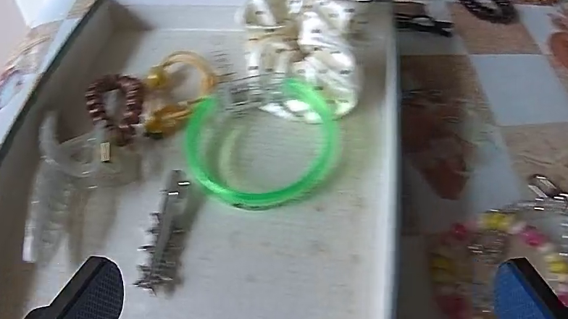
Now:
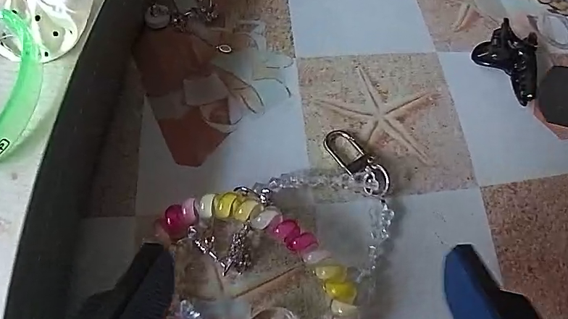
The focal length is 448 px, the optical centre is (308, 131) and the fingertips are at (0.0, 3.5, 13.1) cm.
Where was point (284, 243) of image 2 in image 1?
[526, 242]
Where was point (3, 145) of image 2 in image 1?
[318, 185]
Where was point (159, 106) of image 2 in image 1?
[416, 159]
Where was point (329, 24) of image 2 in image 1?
[512, 102]
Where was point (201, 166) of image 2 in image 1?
[457, 198]
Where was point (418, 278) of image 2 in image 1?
out of view
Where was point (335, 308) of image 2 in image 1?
[558, 277]
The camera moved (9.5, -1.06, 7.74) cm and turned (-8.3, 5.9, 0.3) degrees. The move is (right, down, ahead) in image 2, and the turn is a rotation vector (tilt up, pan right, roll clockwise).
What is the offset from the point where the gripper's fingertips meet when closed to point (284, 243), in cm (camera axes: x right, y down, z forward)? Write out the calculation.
In image 1: (526, 242)
Lens distortion: too large to triangulate
Depth ≈ 13.5 cm
Right of the camera = (x − centre x) × depth ÷ focal length = (284 − 308) × 13.5 ÷ 448 = -0.7 cm
Down from the camera = (y − centre y) × depth ÷ focal length = (243 − 131) × 13.5 ÷ 448 = 3.4 cm
From the fingertips = (right, down, depth) − fingertips = (-0.7, 3.4, 13.5) − (0.0, 3.5, 13.1) = (-0.7, -0.1, 0.4) cm
Between the fingers? yes
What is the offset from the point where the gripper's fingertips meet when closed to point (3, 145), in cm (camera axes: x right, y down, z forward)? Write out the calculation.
In image 1: (318, 185)
Lens distortion: too large to triangulate
Depth ≈ 14.0 cm
Right of the camera ≈ -11.4 cm
Down from the camera ≈ 0.5 cm
From the fingertips = (right, down, depth) − fingertips = (-11.4, 0.5, 14.0) − (0.0, 3.5, 13.1) = (-11.4, -3.0, 0.9) cm
Between the fingers? no
